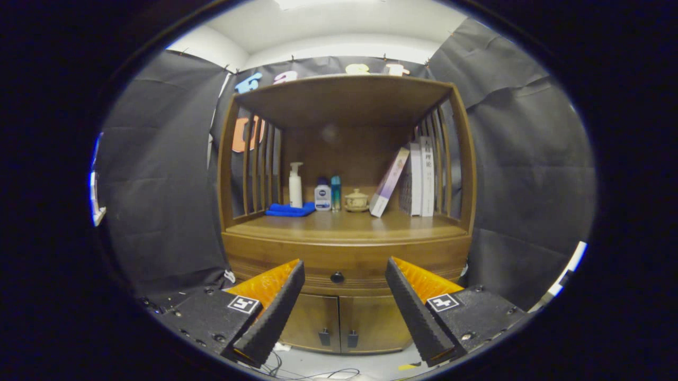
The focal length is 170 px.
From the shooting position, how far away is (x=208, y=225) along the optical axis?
88.6 centimetres

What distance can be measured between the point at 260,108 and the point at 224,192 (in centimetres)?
30.5

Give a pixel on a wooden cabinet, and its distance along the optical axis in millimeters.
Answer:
(347, 159), 633 millimeters

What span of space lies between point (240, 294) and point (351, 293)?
0.281m

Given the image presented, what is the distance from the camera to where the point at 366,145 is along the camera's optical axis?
0.624 m

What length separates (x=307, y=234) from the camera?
33.2 centimetres

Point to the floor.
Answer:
[328, 368]

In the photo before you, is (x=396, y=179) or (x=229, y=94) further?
(x=229, y=94)

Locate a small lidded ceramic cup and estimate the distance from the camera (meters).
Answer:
[356, 201], 0.562 meters

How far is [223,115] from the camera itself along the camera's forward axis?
0.953 meters

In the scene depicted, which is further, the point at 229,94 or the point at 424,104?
the point at 229,94

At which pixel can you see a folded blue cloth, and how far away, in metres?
[290, 210], 0.510 metres

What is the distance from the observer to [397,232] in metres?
0.338

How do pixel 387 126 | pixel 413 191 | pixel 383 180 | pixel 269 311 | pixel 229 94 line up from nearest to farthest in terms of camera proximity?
pixel 269 311
pixel 413 191
pixel 383 180
pixel 387 126
pixel 229 94

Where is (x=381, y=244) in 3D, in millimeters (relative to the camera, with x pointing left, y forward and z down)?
(-67, 285, 106)

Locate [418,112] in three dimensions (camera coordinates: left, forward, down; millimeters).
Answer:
(-240, 454, -296)

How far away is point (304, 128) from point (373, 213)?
1.511 feet

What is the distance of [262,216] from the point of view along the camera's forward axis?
0.479 meters

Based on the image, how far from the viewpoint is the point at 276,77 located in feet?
3.356

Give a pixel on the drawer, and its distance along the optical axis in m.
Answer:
(317, 264), 0.293 m

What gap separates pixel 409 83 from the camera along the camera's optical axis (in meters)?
0.288

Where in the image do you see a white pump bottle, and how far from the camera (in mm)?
[295, 185], 573 mm

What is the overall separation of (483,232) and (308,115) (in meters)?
0.992
